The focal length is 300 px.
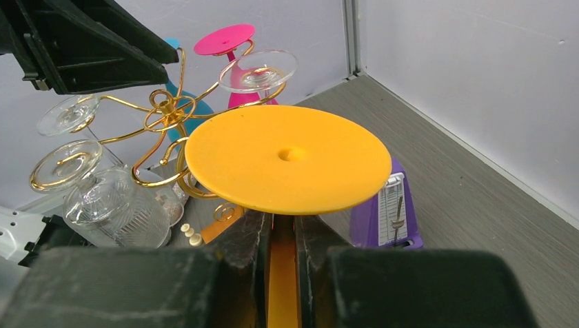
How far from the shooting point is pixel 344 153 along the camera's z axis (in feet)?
0.365

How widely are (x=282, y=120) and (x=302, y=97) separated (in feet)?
2.614

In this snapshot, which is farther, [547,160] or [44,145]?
[44,145]

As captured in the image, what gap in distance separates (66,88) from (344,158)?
0.250 m

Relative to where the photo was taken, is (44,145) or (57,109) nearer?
(57,109)

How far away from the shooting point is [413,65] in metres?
0.665

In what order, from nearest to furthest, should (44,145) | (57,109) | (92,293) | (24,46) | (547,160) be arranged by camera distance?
1. (92,293)
2. (24,46)
3. (57,109)
4. (547,160)
5. (44,145)

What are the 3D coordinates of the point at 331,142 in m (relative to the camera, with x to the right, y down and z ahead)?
(0.017, -0.009, 0.119)

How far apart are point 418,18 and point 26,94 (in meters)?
0.820

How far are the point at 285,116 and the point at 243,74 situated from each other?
161mm

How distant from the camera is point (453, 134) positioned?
0.625 m

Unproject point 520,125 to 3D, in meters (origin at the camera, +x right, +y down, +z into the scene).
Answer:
(0.384, -0.064, 0.490)

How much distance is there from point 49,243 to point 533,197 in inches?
31.16

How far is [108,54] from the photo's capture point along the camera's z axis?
0.793 feet

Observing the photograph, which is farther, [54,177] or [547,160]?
[547,160]

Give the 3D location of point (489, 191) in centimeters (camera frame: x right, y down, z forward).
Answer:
(35.3, 4.8, 52.0)

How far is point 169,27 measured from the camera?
0.647 m

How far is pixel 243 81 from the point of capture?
27.0 centimetres

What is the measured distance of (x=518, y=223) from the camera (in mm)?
471

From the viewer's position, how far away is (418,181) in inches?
22.30

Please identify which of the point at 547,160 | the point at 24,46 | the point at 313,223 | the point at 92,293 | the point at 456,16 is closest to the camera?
the point at 92,293

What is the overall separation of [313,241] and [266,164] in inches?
1.30

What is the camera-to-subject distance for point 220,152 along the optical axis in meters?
0.108
